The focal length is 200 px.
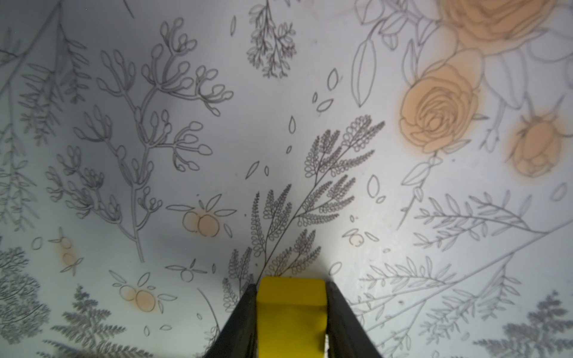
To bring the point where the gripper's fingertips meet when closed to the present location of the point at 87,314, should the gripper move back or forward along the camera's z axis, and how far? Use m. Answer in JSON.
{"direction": "forward", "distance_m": 0.019}

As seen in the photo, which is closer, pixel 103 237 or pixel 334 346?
pixel 334 346

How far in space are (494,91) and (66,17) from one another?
6.43 inches

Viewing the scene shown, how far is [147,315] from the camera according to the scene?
0.111 m

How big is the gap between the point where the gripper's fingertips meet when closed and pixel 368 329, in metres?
0.045

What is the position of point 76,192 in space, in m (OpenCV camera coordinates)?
(-0.102, 0.006, 0.096)

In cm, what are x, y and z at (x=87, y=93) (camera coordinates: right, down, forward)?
(-8.5, -3.4, 8.4)

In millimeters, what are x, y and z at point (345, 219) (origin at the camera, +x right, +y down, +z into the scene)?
(25, 16, 89)

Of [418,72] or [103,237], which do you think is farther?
[103,237]

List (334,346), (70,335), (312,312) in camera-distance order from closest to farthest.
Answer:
(334,346), (312,312), (70,335)

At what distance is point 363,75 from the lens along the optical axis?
75 millimetres

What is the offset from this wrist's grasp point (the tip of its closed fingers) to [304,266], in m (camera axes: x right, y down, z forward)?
(0.007, -0.012, 0.001)

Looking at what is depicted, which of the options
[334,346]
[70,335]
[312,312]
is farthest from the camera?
[70,335]

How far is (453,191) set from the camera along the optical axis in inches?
3.24

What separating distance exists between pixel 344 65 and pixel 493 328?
0.133 m

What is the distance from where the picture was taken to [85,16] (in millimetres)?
77

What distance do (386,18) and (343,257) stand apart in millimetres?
89

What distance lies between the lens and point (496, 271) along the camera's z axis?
89 mm

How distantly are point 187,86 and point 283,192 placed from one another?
0.056 metres

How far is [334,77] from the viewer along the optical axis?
2.98 inches

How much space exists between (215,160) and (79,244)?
0.284 ft

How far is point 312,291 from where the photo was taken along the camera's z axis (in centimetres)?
8.9

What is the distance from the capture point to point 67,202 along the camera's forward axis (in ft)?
0.320

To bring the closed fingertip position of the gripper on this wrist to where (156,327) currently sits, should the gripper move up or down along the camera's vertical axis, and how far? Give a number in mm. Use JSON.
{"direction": "down", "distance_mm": 26}

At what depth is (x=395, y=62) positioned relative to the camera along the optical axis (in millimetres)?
73

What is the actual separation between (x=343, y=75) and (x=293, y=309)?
0.289 ft

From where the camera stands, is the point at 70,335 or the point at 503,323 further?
the point at 70,335
